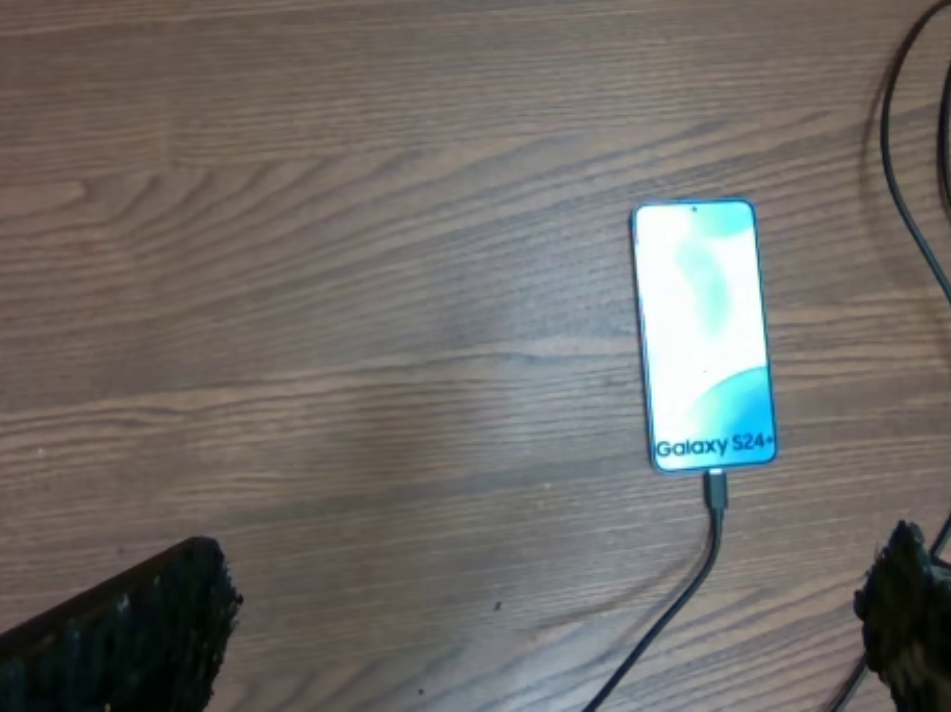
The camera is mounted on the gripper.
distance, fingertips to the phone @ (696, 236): 13.0 inches.
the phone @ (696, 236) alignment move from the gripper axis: Right by 3.1 inches, down by 2.0 inches.
